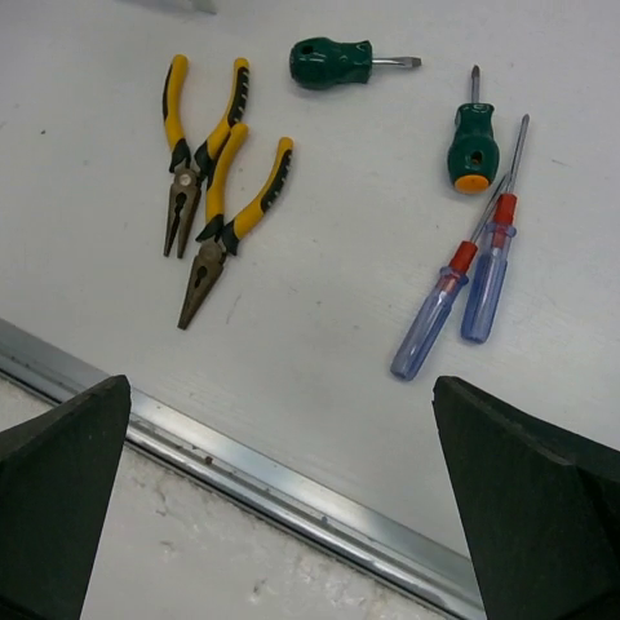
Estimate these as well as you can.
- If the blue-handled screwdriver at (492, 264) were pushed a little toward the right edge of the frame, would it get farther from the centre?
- Yes
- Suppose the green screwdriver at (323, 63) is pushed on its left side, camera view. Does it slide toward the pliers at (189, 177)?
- No
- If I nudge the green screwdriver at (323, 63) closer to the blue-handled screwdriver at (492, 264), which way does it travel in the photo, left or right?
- Right
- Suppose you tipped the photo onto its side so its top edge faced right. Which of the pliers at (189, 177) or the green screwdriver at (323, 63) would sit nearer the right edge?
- The green screwdriver
